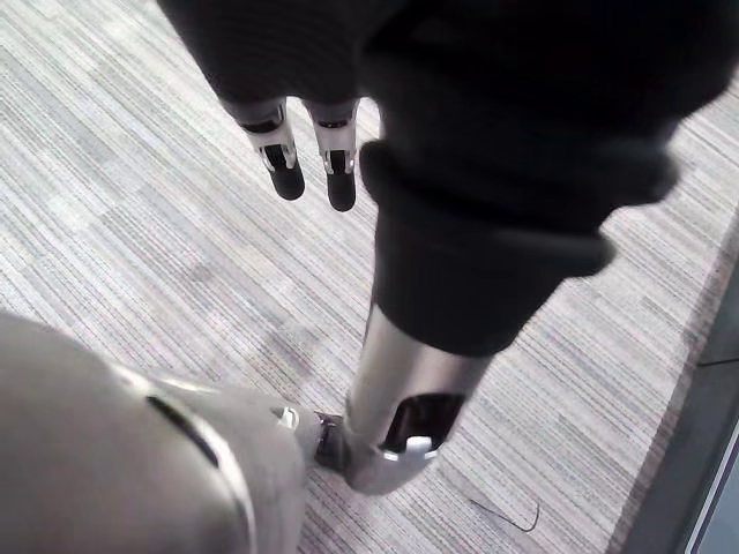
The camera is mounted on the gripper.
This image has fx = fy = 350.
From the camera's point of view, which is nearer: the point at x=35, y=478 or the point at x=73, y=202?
point at x=35, y=478

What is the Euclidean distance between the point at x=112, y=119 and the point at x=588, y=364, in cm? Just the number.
90.6

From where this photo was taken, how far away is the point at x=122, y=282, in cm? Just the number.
51.4

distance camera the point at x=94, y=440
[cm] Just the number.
9.8

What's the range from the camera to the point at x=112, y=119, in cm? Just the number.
60.9

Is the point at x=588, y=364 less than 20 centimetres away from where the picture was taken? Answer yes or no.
no

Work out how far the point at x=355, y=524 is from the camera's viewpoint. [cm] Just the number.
44.0

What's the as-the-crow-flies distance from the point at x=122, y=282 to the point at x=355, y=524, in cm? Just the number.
46.9

